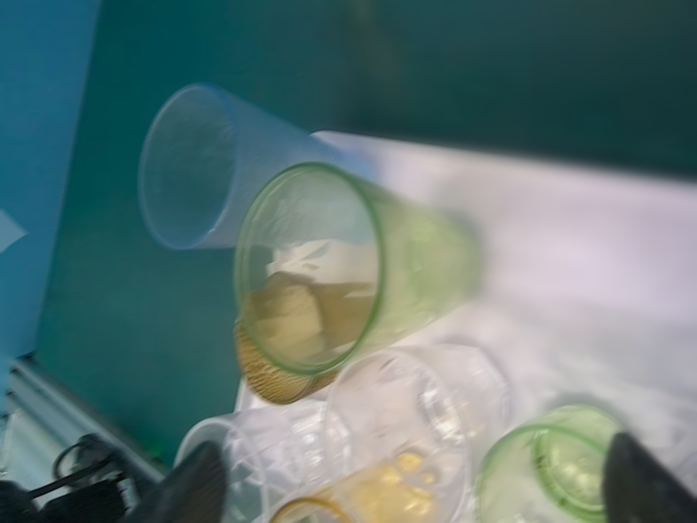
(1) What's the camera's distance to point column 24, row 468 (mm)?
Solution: 662 millimeters.
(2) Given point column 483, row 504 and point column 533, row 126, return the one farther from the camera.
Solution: I'd go with point column 533, row 126.
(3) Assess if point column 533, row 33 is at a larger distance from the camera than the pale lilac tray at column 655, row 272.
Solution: Yes.
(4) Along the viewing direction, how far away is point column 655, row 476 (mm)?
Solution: Approximately 77 millimeters.
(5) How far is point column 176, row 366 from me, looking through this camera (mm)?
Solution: Looks like 480 millimeters.
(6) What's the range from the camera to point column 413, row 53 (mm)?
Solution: I'd say 320 millimeters.
